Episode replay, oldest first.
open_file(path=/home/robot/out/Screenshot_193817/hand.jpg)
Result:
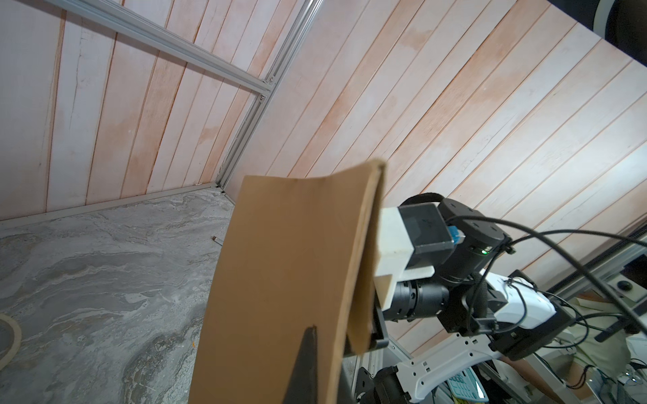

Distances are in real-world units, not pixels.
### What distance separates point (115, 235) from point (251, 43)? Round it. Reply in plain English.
That's roughly 55 centimeters.

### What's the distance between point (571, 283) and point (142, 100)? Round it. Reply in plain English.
Roughly 112 centimeters in a straight line.

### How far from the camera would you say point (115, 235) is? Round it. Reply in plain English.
Estimated at 48 centimeters.

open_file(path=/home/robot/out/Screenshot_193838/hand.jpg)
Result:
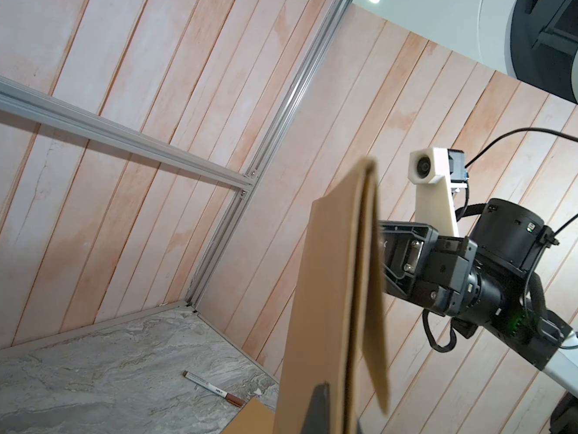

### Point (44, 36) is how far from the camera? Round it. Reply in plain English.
42 centimeters.

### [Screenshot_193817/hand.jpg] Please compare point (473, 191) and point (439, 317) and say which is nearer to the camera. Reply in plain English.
It's point (439, 317).

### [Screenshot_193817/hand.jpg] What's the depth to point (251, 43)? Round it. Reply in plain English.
Roughly 61 centimeters from the viewpoint.

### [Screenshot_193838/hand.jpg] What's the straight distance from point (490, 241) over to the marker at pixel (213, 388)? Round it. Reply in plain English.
About 59 centimeters.

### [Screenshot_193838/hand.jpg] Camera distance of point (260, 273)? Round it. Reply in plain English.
Estimated at 87 centimeters.

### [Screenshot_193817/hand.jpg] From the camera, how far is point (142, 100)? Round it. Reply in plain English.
Somewhere near 48 centimeters.

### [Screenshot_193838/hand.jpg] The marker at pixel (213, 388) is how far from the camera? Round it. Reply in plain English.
63 centimeters, roughly.

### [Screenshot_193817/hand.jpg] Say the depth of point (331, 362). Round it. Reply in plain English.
It's about 7 centimeters away.

